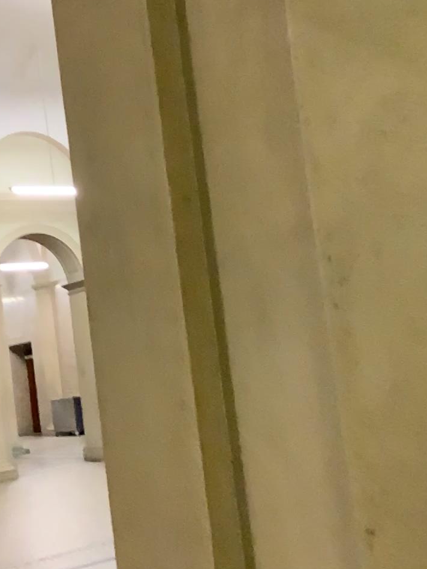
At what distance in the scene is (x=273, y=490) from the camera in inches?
102

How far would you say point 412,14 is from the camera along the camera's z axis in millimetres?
2026

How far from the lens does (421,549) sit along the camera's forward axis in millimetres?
2078

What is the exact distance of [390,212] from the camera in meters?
2.11

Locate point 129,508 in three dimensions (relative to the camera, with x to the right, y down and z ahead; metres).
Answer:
(-0.26, 0.70, 2.96)

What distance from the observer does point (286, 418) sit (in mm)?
2516

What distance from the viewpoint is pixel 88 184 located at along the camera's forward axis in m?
3.03

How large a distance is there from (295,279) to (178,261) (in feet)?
1.48

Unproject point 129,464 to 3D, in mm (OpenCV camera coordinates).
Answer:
(-260, 554, 2941)

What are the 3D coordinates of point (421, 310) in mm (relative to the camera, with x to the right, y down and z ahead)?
(442, 57, 2049)

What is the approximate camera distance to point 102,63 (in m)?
2.96

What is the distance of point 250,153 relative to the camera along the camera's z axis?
102 inches

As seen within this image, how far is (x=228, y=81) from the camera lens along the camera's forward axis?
2.67 metres
